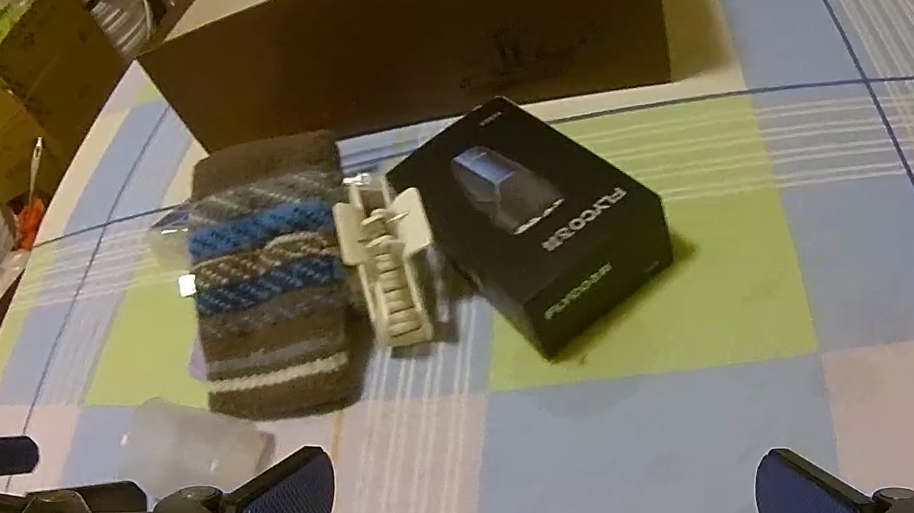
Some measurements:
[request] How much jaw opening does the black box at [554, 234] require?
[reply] Side to side, the width of the black box at [554, 234] is about 8 cm.
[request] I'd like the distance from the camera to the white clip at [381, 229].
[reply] Relative to the camera, the white clip at [381, 229] sits at a depth of 31 cm.
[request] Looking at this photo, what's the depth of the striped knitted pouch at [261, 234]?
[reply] The striped knitted pouch at [261, 234] has a depth from the camera of 31 cm.
